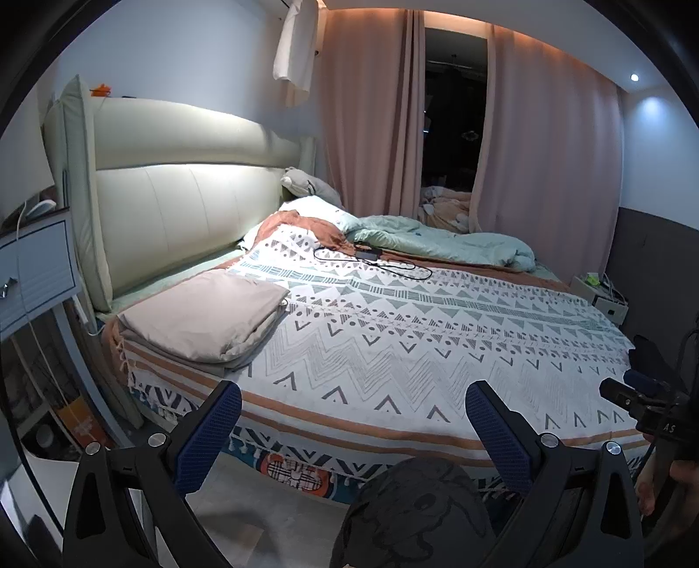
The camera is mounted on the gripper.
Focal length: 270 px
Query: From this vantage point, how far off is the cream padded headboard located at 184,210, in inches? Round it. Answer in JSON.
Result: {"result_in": 31}
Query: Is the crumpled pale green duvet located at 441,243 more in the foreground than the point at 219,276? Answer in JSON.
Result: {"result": false}
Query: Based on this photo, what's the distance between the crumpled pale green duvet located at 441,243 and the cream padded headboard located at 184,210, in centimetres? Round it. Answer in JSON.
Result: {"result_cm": 132}
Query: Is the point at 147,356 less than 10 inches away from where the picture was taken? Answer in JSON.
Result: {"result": false}
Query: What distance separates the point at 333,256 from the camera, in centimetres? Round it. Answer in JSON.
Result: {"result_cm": 110}
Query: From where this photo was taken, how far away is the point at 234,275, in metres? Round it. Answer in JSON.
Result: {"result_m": 0.71}
